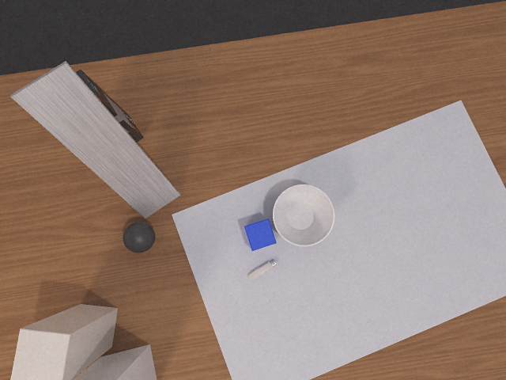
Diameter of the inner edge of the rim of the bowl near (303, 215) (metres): 0.08 meters
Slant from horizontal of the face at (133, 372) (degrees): 90 deg
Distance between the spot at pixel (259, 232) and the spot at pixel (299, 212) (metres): 0.07 meters
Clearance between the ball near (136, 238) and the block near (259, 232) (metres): 0.12 meters
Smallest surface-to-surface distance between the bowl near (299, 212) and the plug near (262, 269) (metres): 0.04 meters
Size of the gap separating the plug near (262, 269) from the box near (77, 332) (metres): 0.19 meters
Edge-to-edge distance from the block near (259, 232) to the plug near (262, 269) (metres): 0.02 meters
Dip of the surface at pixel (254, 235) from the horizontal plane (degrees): 0 deg
